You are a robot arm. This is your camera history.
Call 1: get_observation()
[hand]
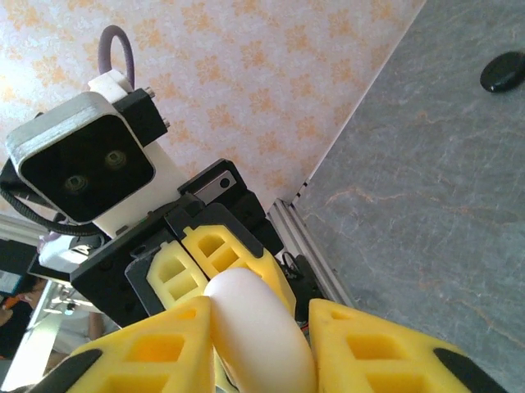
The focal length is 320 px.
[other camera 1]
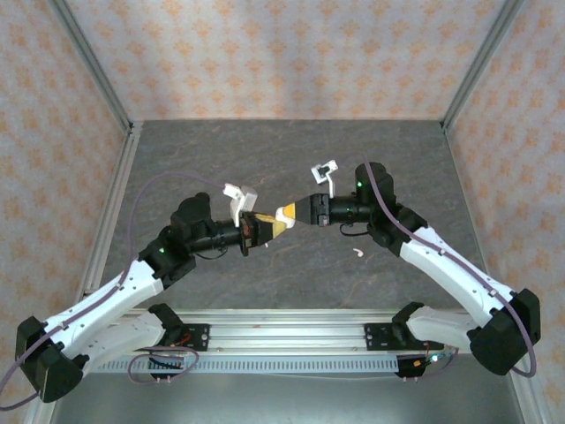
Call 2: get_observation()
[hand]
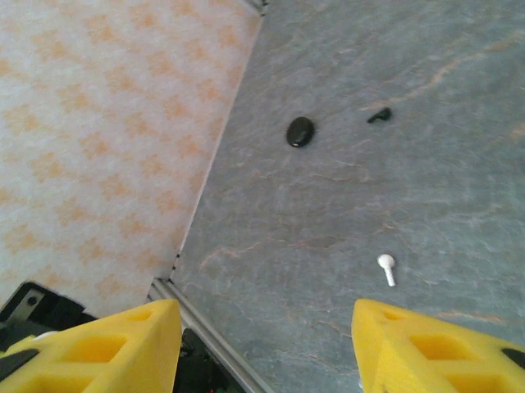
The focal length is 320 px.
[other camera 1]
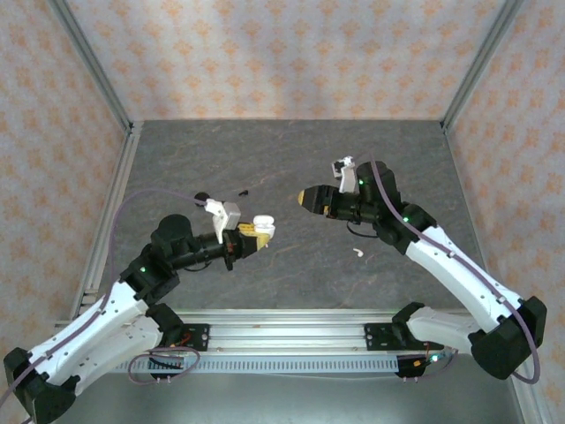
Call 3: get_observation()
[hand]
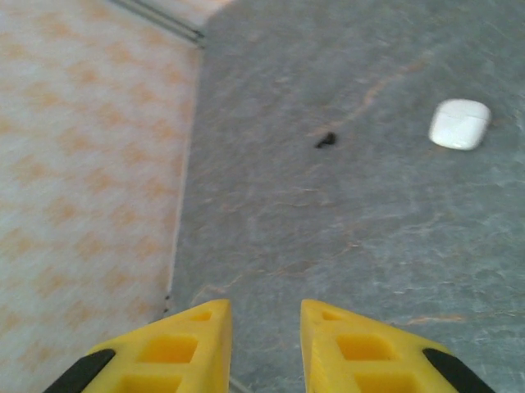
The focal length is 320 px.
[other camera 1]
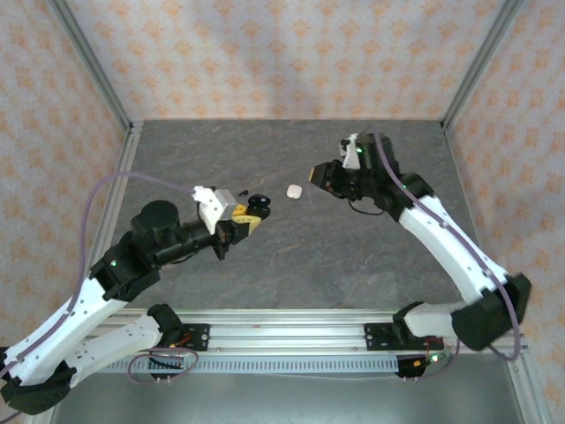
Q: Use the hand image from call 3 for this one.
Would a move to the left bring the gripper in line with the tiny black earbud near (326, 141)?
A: no
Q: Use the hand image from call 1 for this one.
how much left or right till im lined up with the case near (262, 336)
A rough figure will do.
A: It's 1 mm to the left.
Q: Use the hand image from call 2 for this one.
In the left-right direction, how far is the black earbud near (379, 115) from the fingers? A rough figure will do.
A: Should be 141 mm to the right.
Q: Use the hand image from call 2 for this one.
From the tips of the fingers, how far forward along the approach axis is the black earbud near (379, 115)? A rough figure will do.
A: The black earbud near (379, 115) is 333 mm ahead.
